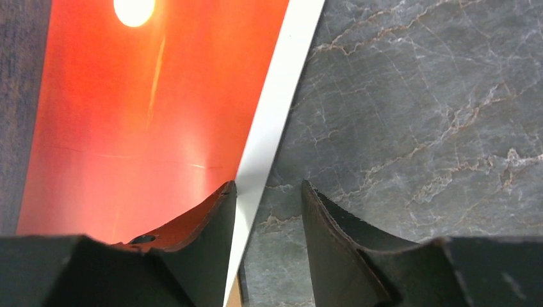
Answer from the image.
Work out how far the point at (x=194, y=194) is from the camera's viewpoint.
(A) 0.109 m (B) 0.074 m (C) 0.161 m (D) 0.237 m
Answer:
C
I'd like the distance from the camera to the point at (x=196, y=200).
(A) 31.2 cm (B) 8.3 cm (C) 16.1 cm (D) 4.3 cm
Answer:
C
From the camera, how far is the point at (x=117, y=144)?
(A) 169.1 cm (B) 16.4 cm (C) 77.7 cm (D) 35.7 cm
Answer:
B
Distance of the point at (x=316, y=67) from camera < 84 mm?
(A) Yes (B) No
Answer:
B
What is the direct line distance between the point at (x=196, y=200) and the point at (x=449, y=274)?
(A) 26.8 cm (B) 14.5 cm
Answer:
B
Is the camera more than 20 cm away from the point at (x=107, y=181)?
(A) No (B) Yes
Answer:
A
